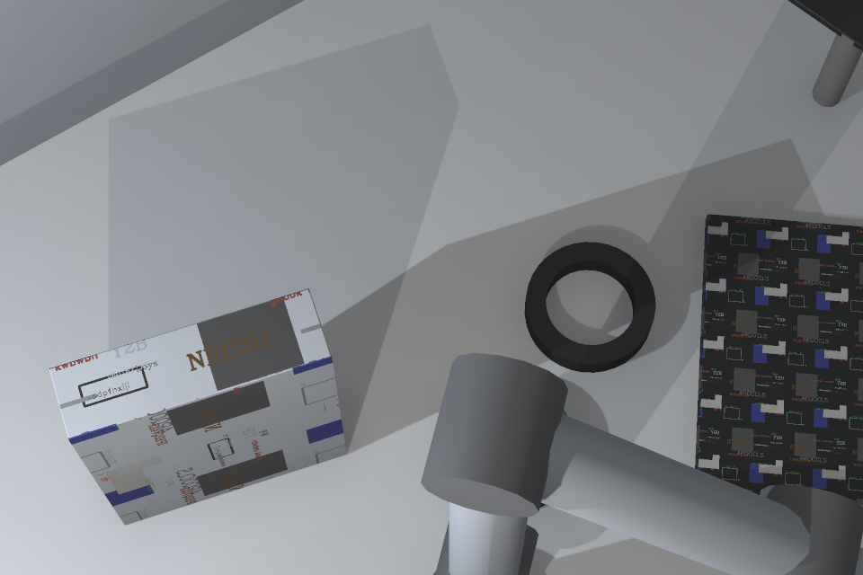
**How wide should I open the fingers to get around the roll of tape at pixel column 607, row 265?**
Just about 0.11 meters.

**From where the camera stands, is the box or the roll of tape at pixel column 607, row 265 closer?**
It's the box.

